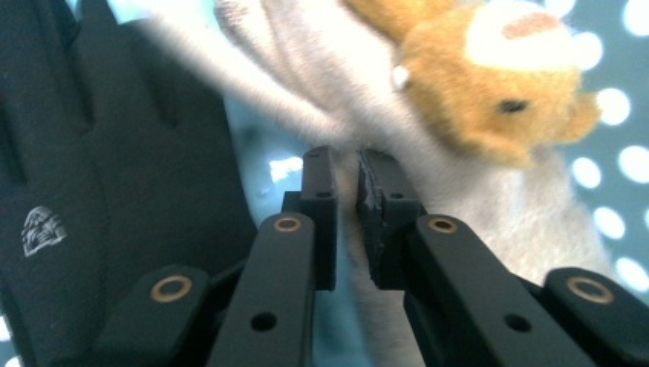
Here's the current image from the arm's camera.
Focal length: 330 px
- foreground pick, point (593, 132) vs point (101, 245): Point (593, 132)
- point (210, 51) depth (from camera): 0.101 m
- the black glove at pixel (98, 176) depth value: 0.104 m
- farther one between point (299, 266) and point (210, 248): Point (210, 248)
